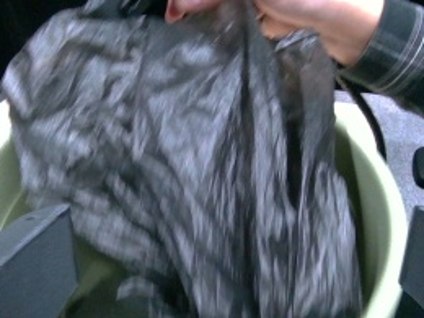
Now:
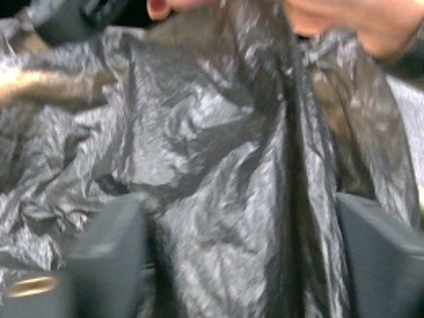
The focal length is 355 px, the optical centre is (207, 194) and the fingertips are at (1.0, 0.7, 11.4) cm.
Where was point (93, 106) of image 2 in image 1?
[124, 61]
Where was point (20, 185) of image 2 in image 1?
[75, 104]
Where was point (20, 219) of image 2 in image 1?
[72, 126]
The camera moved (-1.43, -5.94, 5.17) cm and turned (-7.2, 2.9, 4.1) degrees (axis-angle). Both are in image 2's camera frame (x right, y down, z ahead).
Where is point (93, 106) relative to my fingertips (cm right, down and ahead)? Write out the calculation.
In image 1: (124, 61)
Lens distortion: small
Without the rotation = (124, 61) rotated by (7.2, -2.9, -4.1) degrees = (88, 13)
Parallax in y = 13 - 106 = -93 px
Pixels from centre = 13 - 194 = -181 px
Depth = (focal length × move down - pixels from centre × move ahead) / parallax = (355 × (-5.94) - (-181) × 5.17) / (-93) = (-2108.7 - (-935.77)) / (-93) = -1172.93 / (-93) = 12.6 cm
Right of the camera = (x - centre x) × depth / focal length = (93 - 207) × 12.6 / 355 = -4.0 cm
Down from the camera = (y - centre y) × depth / focal length = (106 - 194) × 12.6 / 355 = -3.1 cm
Offset = (right, down, depth) - fingertips = (-4.0, -3.1, 12.6) - (1.0, 0.7, 11.4) = (-5.0, -3.8, 1.2) cm
Is that point where the fingertips would close? no
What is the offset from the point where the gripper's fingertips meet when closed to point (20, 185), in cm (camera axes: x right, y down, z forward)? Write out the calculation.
In image 1: (75, 104)
Lens distortion: small
Without the rotation = (75, 104) rotated by (7.2, -2.9, -4.1) degrees = (40, 63)
Parallax in y = 63 - 185 = -122 px
Pixels from centre = 63 - 194 = -131 px
Depth = (focal length × move down - pixels from centre × move ahead) / parallax = (355 × (-5.94) - (-131) × 5.17) / (-122) = (-2108.7 - (-677.27)) / (-122) = -1431.43 / (-122) = 11.7 cm
Right of the camera = (x - centre x) × depth / focal length = (20 - 207) × 11.7 / 355 = -6.2 cm
Down from the camera = (y - centre y) × depth / focal length = (185 - 194) × 11.7 / 355 = -0.3 cm
Offset = (right, down, depth) - fingertips = (-6.2, -0.3, 11.7) - (1.0, 0.7, 11.4) = (-7.2, -1.0, 0.3) cm
Is that point where the fingertips would close? no
